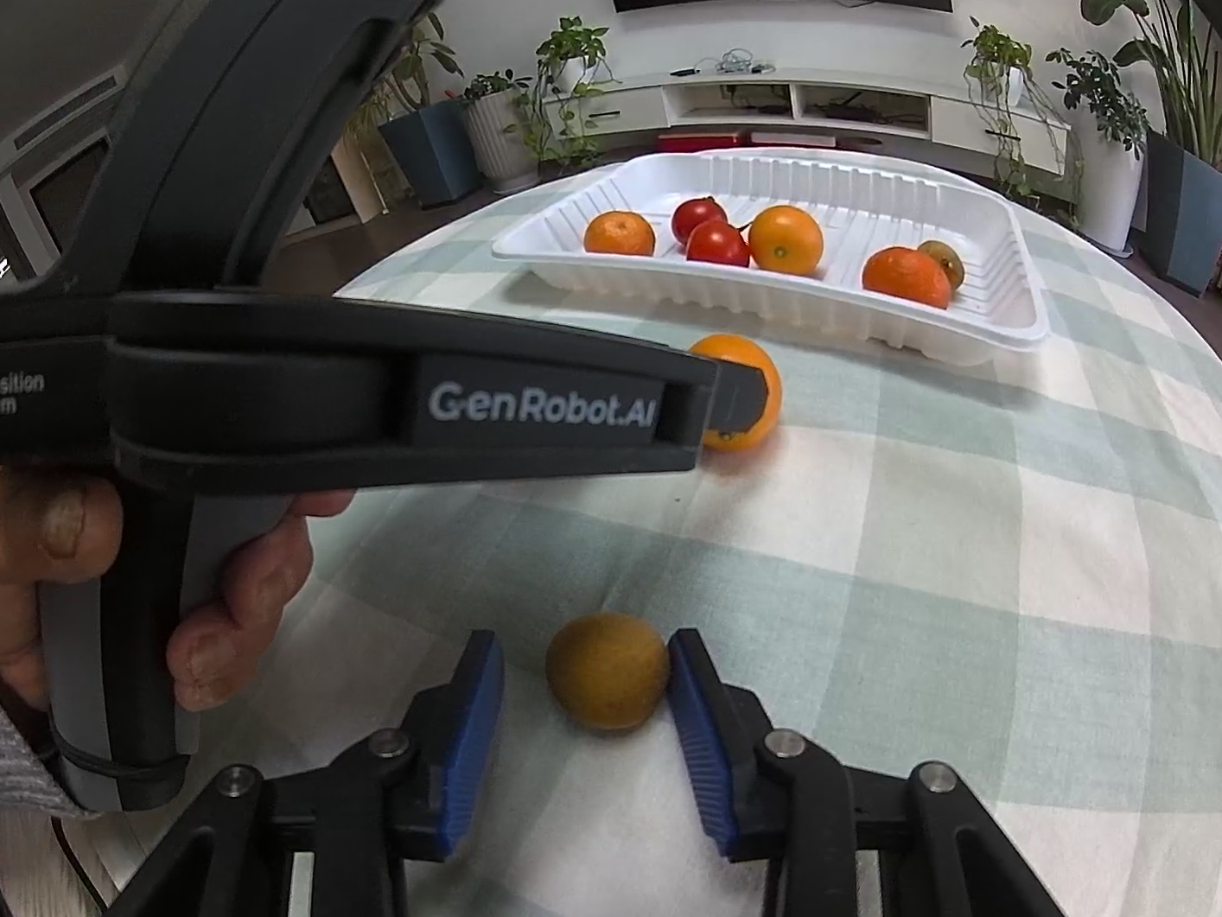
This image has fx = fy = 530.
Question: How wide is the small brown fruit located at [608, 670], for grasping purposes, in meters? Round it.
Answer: Around 0.03 m

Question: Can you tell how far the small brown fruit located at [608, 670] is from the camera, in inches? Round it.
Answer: Around 4 in

